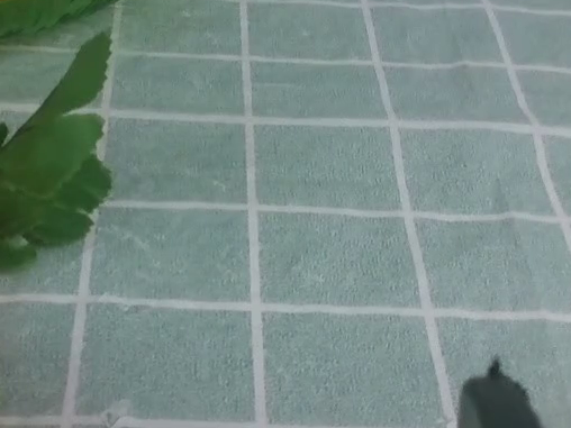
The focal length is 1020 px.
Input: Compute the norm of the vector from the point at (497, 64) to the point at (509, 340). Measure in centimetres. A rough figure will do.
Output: 13
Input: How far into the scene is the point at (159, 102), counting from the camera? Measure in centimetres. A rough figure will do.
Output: 34
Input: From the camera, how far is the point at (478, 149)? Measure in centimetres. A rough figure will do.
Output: 34
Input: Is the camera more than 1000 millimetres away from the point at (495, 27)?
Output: No
